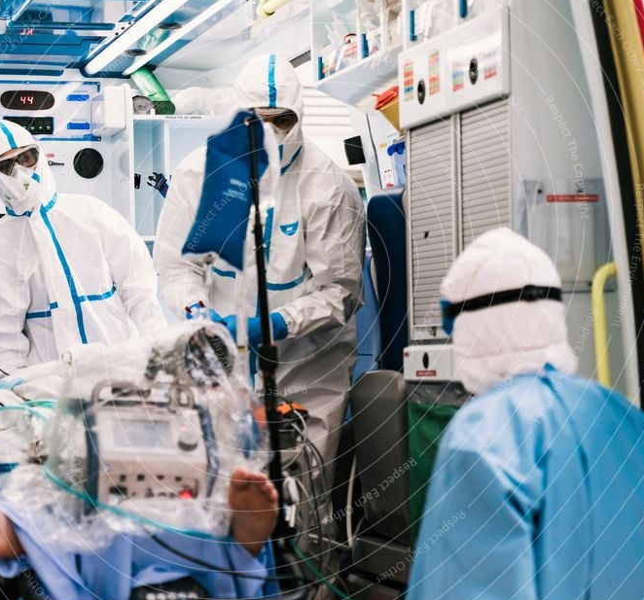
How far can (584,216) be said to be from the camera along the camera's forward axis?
287 centimetres

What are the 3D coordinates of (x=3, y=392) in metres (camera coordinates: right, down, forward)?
(-1.00, 0.29, 3.17)

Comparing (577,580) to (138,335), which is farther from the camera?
(138,335)

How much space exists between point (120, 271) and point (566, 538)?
2.15m

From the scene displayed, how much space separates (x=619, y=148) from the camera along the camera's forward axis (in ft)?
9.42

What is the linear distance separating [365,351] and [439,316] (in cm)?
73

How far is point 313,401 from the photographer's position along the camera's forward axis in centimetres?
348

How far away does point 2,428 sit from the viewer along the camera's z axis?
297 cm

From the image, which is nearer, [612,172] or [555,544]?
[555,544]

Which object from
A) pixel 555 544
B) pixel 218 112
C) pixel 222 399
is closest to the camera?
pixel 555 544

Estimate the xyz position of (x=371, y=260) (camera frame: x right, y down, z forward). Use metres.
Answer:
(0.18, -0.15, 3.71)

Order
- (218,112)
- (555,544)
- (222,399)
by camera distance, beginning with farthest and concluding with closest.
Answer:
(218,112) > (222,399) > (555,544)

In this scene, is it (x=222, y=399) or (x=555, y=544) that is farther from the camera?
(x=222, y=399)

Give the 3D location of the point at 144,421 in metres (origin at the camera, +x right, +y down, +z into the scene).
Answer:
(-0.45, 0.31, 2.55)

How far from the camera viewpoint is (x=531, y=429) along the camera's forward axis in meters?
2.19

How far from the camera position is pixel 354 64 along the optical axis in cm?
392

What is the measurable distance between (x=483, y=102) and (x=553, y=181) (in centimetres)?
32

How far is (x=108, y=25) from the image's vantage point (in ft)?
12.0

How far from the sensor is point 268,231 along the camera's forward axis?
10.8ft

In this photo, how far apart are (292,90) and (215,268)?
63 cm

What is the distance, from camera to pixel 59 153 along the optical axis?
3.85m

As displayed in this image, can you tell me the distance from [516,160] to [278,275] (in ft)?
2.91

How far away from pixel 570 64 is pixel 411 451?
1258mm
